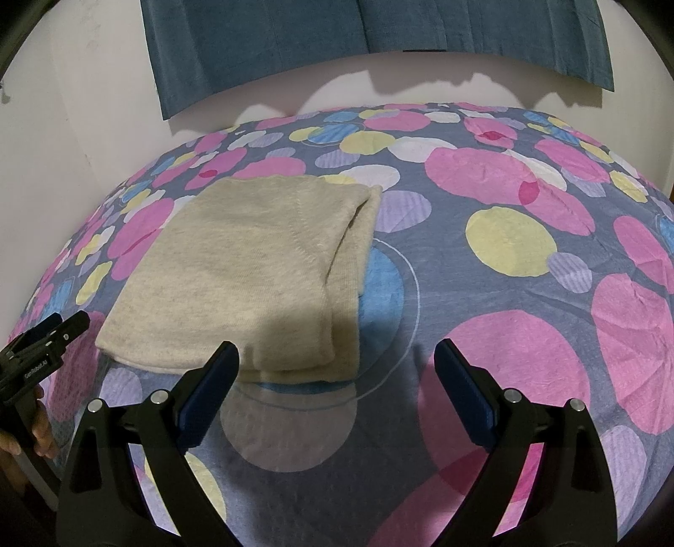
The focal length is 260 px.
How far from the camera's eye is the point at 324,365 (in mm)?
138

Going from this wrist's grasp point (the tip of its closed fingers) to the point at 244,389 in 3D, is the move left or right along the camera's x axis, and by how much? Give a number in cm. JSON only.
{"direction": "left", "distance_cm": 6.0}

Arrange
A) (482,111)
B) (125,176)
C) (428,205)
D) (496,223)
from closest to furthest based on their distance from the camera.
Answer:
(496,223), (428,205), (482,111), (125,176)

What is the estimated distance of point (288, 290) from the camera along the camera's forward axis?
163mm

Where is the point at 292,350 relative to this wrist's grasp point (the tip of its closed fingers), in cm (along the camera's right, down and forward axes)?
(-2.6, 0.7, 0.7)

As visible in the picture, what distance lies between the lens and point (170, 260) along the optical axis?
0.662ft

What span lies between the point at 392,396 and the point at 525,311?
110mm

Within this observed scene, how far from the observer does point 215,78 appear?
493mm

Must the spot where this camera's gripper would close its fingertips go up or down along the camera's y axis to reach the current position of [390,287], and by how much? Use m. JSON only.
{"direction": "up", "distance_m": 0.025}

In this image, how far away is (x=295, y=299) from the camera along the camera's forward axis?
0.156 m

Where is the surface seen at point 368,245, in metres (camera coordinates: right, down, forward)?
(0.026, -0.022, 0.218)

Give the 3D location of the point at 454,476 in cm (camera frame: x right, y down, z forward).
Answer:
(5.6, 10.0, 8.6)

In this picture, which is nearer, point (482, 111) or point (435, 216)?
point (435, 216)

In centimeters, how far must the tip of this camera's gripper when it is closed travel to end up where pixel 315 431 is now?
5.1

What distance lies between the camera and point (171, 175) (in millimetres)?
552

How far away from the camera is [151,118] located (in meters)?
0.640

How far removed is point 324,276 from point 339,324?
0.111ft

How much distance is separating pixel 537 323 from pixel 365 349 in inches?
4.75

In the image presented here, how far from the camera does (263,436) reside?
11.8 cm

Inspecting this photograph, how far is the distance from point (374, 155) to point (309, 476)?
15.76 inches

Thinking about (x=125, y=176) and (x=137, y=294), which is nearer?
(x=137, y=294)

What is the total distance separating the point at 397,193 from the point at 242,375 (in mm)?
242

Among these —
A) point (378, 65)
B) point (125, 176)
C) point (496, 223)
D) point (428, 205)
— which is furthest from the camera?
point (125, 176)

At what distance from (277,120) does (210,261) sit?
2.066ft

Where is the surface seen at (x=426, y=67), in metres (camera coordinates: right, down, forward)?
(0.260, -0.602, 0.557)

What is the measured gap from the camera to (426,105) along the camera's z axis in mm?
569

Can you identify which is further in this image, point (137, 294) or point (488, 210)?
point (488, 210)
